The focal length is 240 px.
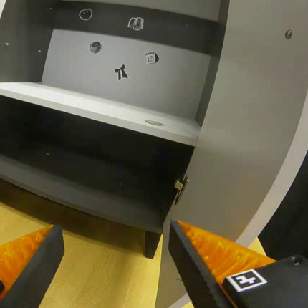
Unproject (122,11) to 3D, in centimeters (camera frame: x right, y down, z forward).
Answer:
(-7.3, -47.1, 54.4)

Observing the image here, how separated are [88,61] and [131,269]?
2.120ft

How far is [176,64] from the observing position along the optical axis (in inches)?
23.34

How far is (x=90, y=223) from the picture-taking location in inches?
22.72

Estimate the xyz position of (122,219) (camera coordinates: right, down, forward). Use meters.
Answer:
(-0.068, 0.176, 0.518)

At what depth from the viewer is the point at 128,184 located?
650 millimetres

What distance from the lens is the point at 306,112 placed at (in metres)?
0.119

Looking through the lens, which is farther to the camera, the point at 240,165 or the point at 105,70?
the point at 105,70

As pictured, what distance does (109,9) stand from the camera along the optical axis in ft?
1.781

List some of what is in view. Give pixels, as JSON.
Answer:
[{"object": "wooden tabletop", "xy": [89, 306]}]

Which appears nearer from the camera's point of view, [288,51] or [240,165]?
[288,51]

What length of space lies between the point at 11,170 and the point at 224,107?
1.725 feet

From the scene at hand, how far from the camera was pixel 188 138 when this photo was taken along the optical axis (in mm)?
407

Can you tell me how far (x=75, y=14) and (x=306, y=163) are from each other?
1166 mm

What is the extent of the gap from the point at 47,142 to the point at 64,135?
2.72 inches

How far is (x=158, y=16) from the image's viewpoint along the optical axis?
54.5 cm

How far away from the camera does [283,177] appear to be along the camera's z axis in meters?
0.140

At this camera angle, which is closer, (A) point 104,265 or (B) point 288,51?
(B) point 288,51
